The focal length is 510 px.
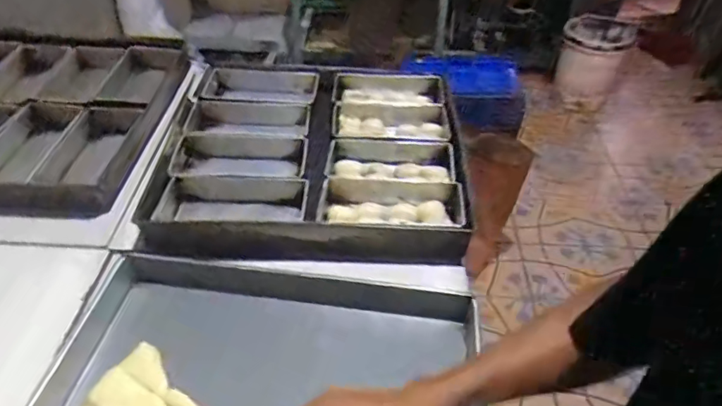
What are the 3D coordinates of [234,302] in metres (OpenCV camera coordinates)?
(-0.167, 0.132, 0.679)

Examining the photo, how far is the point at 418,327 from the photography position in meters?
0.660

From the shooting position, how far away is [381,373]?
2.273 feet

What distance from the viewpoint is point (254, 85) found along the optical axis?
1.011 metres

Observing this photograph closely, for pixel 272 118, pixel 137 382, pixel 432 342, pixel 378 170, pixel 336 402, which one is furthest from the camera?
pixel 272 118

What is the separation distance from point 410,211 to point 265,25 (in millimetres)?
2109

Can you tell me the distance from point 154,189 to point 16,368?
282 mm

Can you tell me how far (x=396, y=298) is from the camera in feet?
2.119

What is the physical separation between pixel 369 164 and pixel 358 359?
0.310 metres

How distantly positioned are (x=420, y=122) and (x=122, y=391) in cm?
62.2

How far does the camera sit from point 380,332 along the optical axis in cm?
67.3

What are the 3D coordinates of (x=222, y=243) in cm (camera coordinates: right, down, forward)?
(-19.2, 5.6, 70.9)

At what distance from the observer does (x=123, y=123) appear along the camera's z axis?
87.7 cm

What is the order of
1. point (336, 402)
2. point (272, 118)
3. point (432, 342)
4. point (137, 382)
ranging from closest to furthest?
point (336, 402)
point (137, 382)
point (432, 342)
point (272, 118)

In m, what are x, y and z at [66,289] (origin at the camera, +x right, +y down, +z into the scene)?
(-0.390, 0.115, 0.680)

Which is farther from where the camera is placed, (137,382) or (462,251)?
(462,251)

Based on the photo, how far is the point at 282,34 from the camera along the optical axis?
8.198ft

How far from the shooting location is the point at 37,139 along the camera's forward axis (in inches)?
36.62

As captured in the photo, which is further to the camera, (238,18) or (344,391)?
(238,18)

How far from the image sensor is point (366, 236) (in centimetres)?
70.6

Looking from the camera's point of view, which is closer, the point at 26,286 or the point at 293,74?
the point at 26,286

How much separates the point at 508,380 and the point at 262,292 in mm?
354

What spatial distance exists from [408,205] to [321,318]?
0.709 ft
